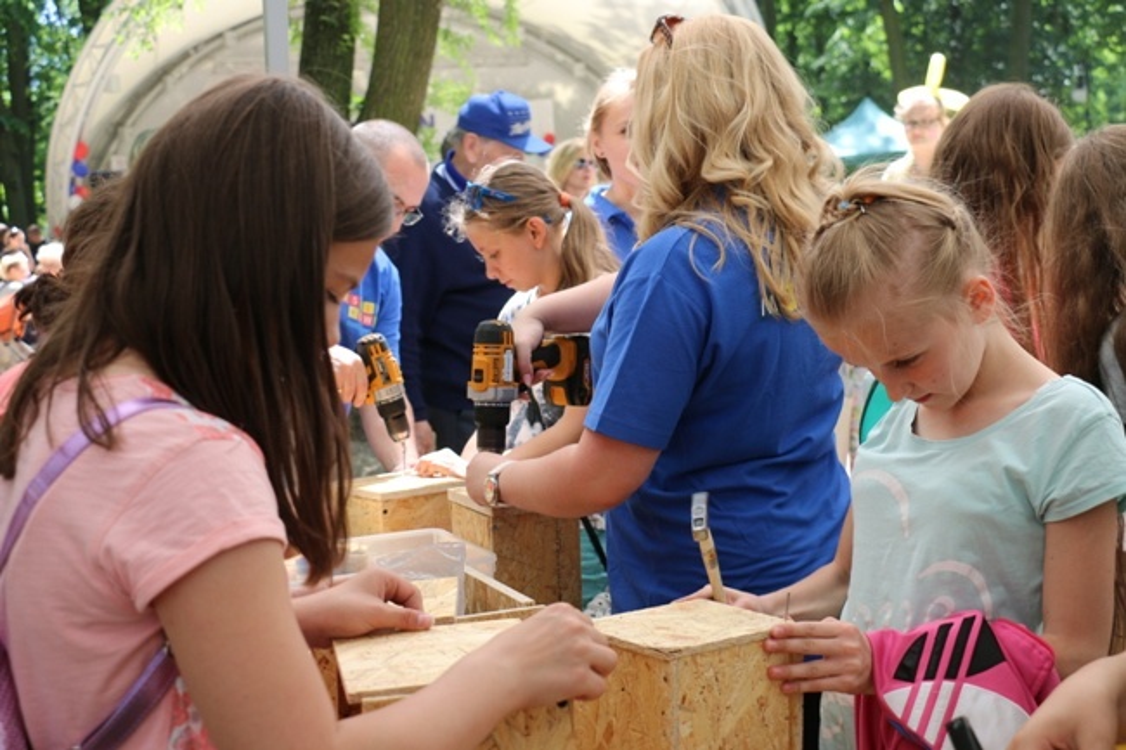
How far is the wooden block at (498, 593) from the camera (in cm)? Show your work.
Edge pixels: (464, 607), (537, 605)
Physical size ≈ 13.8 cm
Size in the image = √((537 - 464)² + (607 - 605)²) = 73 px
Focal length ≈ 1390 px
Distance = focal length × physical size / size in the image = 1390 × 13.8 / 73 = 262.8 cm
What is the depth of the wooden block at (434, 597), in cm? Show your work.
Edge pixels: (414, 584), (459, 584)
Physical size ≈ 7.7 cm
Size in the image = 459 - 414 = 45 px
Distance = focal length × physical size / size in the image = 1390 × 7.7 / 45 = 237.8 cm
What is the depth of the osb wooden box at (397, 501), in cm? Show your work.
Edge pixels: (350, 493), (460, 484)
Physical size ≈ 27.8 cm
Size in the image = √((460 - 350)² + (493 - 484)²) = 110 px
Distance = focal length × physical size / size in the image = 1390 × 27.8 / 110 = 351.3 cm
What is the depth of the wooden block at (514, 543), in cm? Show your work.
Edge pixels: (449, 490), (581, 606)
Physical size ≈ 41.3 cm
Size in the image = √((581 - 449)² + (606 - 490)²) = 176 px
Distance = focal length × physical size / size in the image = 1390 × 41.3 / 176 = 326.2 cm
